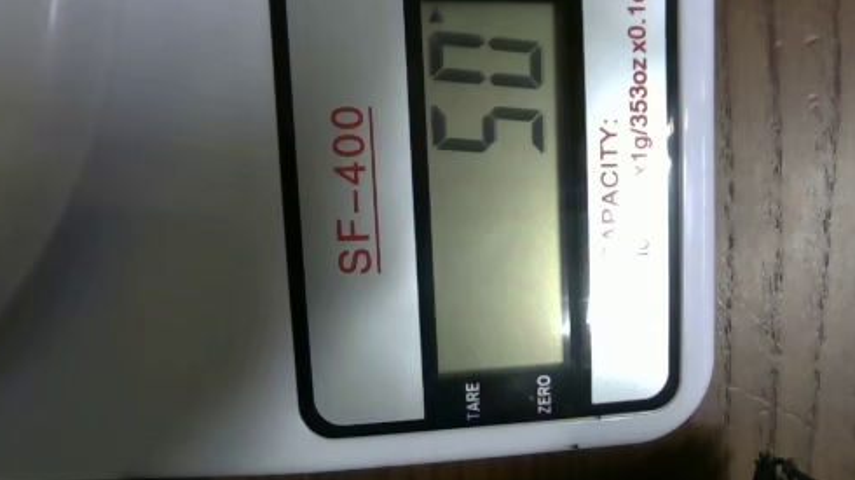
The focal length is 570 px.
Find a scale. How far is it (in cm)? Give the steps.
Pixel: (463, 220)
Edge pixels: (62, 234), (713, 226)
Size in pixels = √((713 − 62)² + (234 − 226)²) = 651 px
Physical size ≈ 9.2 cm
Depth = focal length × physical size / size in pixels = 570 × 9.2 / 651 = 8.1 cm
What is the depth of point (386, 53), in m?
0.08
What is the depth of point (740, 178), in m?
0.10
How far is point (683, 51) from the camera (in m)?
0.08
